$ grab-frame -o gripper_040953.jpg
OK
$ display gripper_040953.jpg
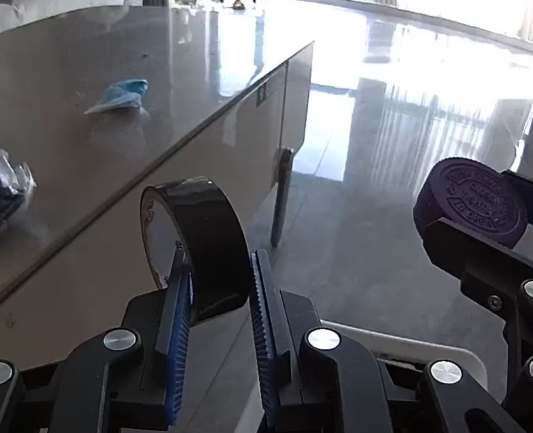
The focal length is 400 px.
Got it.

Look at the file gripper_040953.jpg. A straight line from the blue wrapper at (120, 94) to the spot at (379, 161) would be 93cm long.
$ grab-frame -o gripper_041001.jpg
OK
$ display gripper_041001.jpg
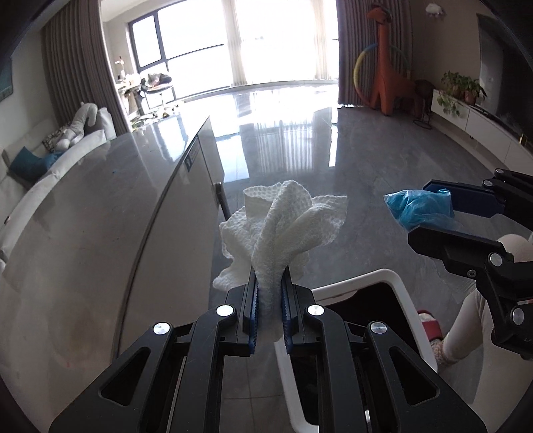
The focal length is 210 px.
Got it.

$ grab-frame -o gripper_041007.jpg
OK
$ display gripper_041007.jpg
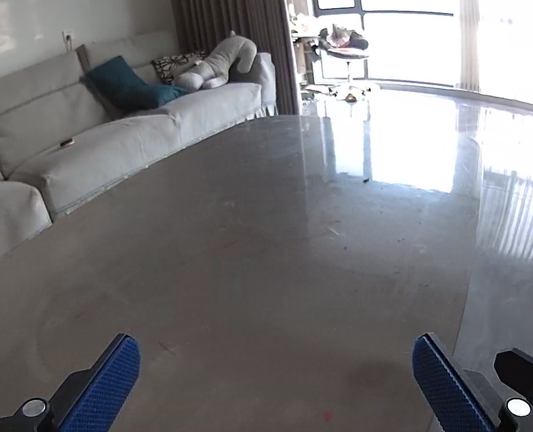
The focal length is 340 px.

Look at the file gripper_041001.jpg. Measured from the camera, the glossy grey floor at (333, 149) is 112cm away.
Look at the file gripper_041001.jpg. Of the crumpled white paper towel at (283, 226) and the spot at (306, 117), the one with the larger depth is the spot at (306, 117).
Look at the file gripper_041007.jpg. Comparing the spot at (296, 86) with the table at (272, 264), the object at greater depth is the spot at (296, 86).
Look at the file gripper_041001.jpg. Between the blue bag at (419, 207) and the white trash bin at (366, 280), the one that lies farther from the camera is the white trash bin.
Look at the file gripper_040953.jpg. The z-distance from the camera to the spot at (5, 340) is 20cm.
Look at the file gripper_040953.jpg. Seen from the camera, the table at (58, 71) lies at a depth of 48cm.
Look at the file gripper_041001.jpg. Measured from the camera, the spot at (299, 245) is 11cm away.
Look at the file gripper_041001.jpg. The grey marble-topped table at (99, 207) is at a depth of 25cm.
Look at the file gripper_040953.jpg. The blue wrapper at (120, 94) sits 37cm from the camera.
